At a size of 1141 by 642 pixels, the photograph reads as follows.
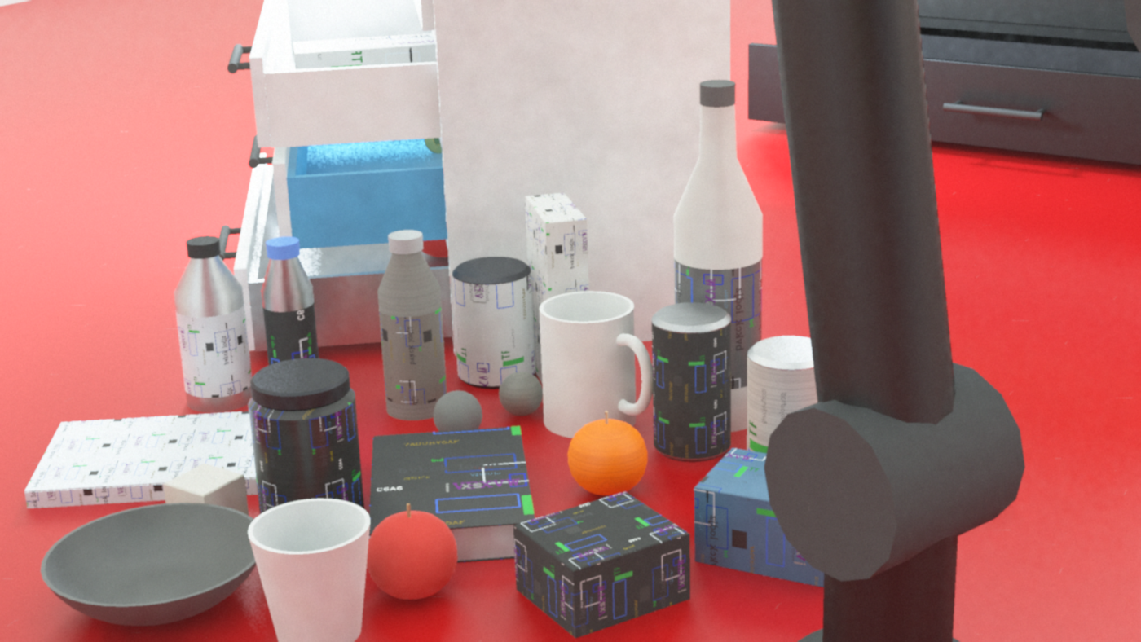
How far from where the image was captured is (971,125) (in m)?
2.301

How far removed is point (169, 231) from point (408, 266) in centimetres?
72.8

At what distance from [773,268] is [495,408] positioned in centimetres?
48.5

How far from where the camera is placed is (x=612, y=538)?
116.7 centimetres

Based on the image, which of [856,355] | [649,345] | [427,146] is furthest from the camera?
[427,146]

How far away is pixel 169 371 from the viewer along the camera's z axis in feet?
5.401

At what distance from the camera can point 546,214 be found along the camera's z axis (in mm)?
1506

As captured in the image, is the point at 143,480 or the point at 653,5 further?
the point at 653,5

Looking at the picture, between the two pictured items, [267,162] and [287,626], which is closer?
[287,626]

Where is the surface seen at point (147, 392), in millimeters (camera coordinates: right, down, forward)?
(-403, 68, 1595)

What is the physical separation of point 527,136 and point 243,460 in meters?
0.422

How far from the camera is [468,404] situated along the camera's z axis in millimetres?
1448

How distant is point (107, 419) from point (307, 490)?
351mm

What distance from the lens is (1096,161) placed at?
227.5 centimetres

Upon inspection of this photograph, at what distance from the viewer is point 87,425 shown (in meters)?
1.484

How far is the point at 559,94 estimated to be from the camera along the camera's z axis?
1586 mm

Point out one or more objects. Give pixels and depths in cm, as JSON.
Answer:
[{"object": "cup", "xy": [313, 578], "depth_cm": 110.7}]

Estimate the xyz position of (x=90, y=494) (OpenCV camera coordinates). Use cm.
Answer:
(-39.1, 14.1, 136.4)
